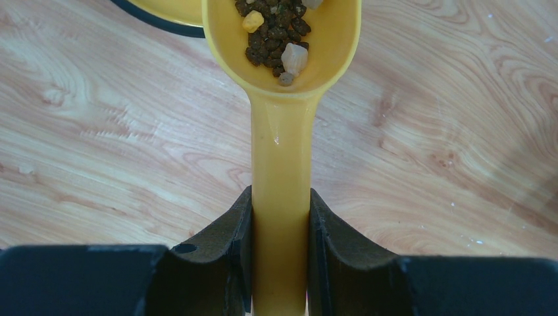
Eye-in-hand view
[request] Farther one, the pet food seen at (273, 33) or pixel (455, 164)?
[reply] Pixel (455, 164) is further away.
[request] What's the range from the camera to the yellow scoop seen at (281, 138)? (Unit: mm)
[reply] About 101 millimeters from the camera.
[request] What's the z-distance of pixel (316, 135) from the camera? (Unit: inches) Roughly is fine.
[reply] Depth: 10 inches.
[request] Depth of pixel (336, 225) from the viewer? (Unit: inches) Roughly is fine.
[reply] Pixel (336, 225) sits about 4 inches away.
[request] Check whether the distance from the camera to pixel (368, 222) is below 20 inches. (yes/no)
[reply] yes
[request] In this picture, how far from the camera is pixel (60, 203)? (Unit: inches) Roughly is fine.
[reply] Around 10 inches.
